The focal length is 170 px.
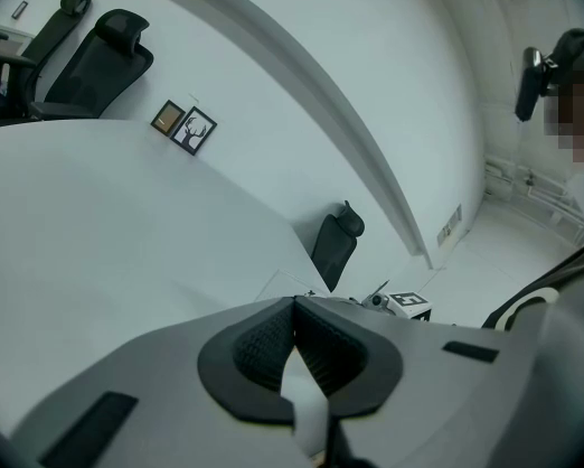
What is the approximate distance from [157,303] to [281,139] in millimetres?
886

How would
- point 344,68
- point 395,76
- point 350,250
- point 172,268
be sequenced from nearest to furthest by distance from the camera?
point 172,268 → point 344,68 → point 395,76 → point 350,250

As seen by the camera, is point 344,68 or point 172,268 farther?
point 344,68

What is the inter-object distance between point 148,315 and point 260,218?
0.608m

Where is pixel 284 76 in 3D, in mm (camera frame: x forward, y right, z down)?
(650, -40, -792)

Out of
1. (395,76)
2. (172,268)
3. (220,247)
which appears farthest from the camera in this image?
(395,76)

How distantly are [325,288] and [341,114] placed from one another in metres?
0.908

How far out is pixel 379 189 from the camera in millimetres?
1187

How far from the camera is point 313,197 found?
1.056 m

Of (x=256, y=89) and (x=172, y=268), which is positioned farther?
(x=256, y=89)

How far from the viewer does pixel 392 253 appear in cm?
167.7

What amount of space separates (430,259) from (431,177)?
1.276 meters

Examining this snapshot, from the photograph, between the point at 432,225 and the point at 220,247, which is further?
the point at 432,225

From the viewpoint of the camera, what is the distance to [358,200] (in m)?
1.177

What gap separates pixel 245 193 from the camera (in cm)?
89.1

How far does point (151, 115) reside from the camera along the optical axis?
21.99 inches

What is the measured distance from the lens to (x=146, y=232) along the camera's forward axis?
9.80 inches

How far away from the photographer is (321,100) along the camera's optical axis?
755mm

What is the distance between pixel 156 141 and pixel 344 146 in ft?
3.231

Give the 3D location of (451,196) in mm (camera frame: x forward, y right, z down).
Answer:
(1367, 1701, -369)

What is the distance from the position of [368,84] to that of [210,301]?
1.098 metres

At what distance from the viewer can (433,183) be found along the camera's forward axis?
1.156 m

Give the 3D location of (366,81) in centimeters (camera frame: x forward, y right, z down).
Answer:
(62.6, 38.4, -77.8)
